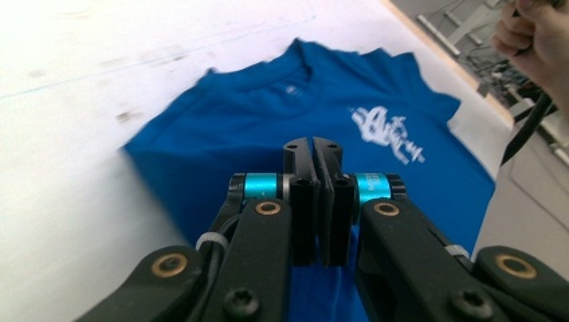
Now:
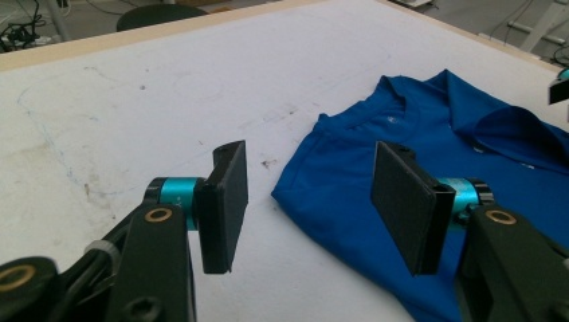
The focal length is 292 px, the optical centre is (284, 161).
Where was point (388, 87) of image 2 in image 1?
[298, 53]
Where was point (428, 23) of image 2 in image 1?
out of view
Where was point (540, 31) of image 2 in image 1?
[466, 28]
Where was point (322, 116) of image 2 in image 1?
[211, 70]
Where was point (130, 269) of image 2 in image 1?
on the gripper
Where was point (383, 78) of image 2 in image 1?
[295, 40]
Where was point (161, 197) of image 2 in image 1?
on the gripper
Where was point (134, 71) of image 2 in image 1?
out of view
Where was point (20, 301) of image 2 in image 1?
on the gripper
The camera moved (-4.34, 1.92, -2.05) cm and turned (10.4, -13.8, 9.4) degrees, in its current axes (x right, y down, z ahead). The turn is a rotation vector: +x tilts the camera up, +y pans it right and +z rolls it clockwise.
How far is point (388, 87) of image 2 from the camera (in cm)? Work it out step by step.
Match in image 1: (298, 53)
Lens distortion: small
Without the rotation = (298, 53) rotated by (-10.4, 13.8, -9.4) degrees = (354, 101)
Disparity in x = 354 - 388 = -34 px
Pixels from centre = 354 - 284 = 70 px
Depth = (focal length * move right - pixels from centre * move ahead) / disparity = (292 * (-4.34) - 70 * (-2.05)) / (-34) = (-1267.28 - (-143.5)) / (-34) = -1123.78 / (-34) = 33.1 cm
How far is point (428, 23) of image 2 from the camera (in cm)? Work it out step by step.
Match in image 1: out of view, so can't triangulate
Depth by eye ≈ 54.0 cm
